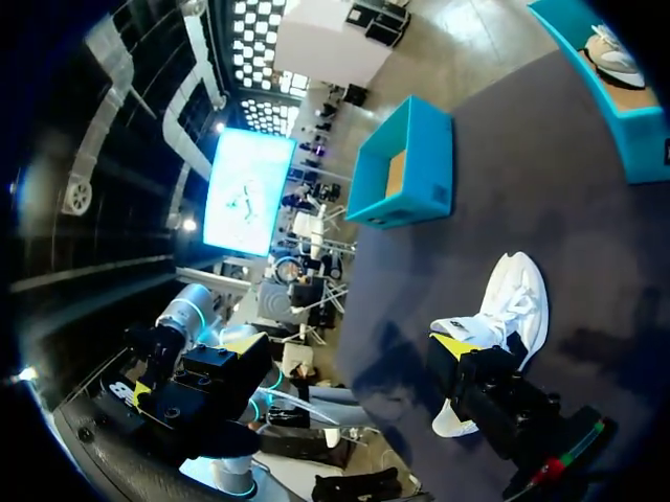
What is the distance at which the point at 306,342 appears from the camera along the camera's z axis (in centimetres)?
439.0

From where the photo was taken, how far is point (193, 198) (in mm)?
5018

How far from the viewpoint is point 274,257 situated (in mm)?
3495

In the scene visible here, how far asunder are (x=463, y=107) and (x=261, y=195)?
154.4 cm

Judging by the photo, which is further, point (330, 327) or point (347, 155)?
point (347, 155)

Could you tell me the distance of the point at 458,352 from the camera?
0.08m

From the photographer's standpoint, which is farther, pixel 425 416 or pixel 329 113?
pixel 329 113

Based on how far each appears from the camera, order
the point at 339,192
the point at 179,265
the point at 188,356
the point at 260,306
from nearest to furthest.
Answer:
the point at 188,356 → the point at 260,306 → the point at 339,192 → the point at 179,265

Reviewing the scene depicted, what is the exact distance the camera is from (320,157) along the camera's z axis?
580.3cm

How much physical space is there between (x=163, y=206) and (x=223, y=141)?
448.5cm

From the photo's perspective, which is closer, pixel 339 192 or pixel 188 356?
pixel 188 356

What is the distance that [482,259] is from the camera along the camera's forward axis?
0.36 metres

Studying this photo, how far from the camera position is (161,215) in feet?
12.83

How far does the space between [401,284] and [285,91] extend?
6925mm

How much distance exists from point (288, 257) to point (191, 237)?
423.1 centimetres

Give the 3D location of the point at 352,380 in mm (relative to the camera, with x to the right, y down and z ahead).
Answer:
(11, 489, 780)

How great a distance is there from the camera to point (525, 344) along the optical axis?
0.677 ft

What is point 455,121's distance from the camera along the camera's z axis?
1.522ft

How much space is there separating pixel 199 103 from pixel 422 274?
6.83 m

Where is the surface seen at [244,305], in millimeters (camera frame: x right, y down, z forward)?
(-2818, 1308, 5341)

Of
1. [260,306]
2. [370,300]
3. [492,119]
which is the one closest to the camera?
[492,119]

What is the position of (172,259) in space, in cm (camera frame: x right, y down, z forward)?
(-492.0, 7.5, 466.7)

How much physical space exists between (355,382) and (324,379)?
10.526 feet
